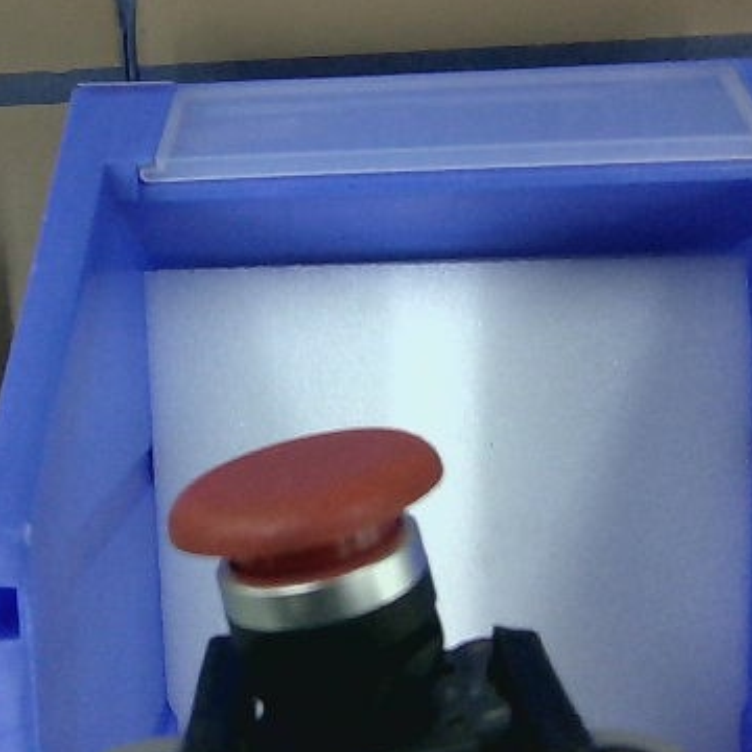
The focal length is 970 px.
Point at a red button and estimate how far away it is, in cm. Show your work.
Location: (306, 508)
Edges: (169, 532), (432, 485)
Size in pixels = sqrt((432 - 169)^2 + (532 - 485)^2) = 267 px
Physical size ≈ 4.0 cm
Depth = focal length * physical size / size in pixels = 970 * 4.0 / 267 = 14.5 cm
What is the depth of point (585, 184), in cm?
23.8
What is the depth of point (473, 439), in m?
0.282
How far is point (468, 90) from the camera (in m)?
0.252
